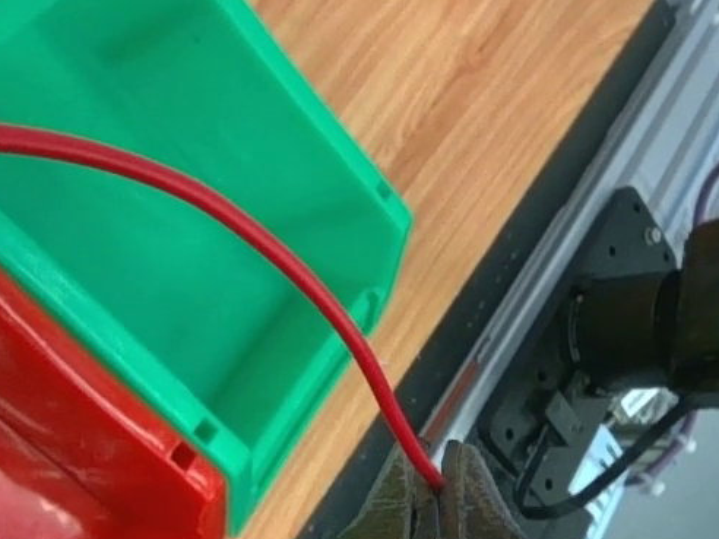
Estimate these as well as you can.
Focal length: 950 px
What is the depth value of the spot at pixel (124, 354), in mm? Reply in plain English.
That's 272 mm.
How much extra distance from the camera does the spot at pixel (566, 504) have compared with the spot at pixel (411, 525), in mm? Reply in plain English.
Around 383 mm deeper.
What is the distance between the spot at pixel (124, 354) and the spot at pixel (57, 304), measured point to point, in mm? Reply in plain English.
roughly 23 mm
